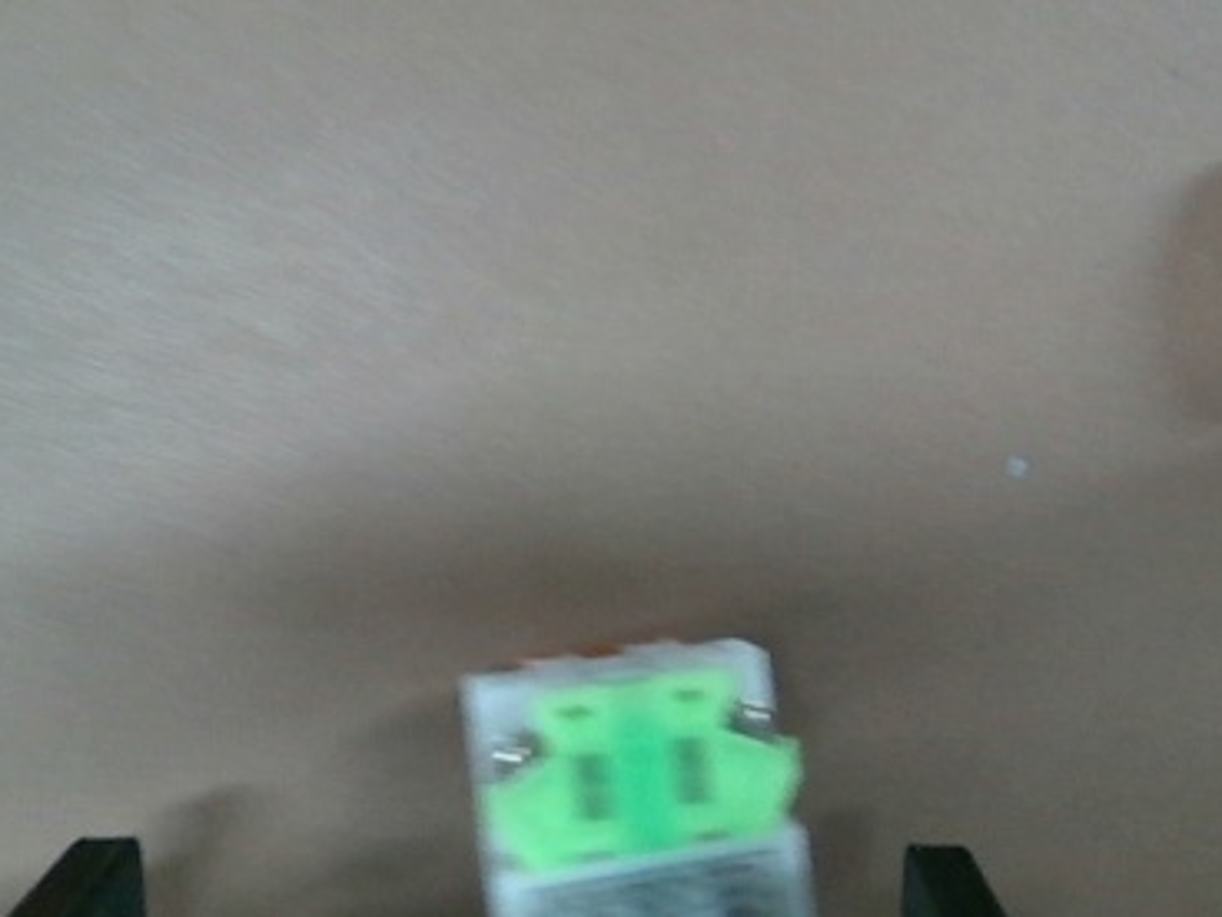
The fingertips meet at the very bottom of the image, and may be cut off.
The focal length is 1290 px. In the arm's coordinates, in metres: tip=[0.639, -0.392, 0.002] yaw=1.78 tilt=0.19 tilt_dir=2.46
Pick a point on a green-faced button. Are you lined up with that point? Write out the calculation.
Green-faced button: at (639, 789)
Going straight down, the gripper lands at: (527, 873)
Gap right in the image ≈ 0.014 m
Gap up in the image ≈ 0.011 m
Image right, in the arm's axes = (cos(yaw), sin(yaw)) = (cos(1.78), sin(1.78)) = (-0.208, 0.978)
Image up, in the arm's axes = (-sin(yaw), cos(yaw)) = (-0.978, -0.208)
Move = gap right × image right + gap up × image up = 0.014 × (-0.208, 0.978) + 0.011 × (-0.978, -0.208) = (-0.014, 0.011) m
Target = tip + move = (0.639, -0.392) + (-0.014, 0.011) = (0.625, -0.381) m
Length of the move = √((-0.014)² + 0.011²) = 0.018 m
Lined up (within 0.02 m)? 0.018 < 0.02, so yes
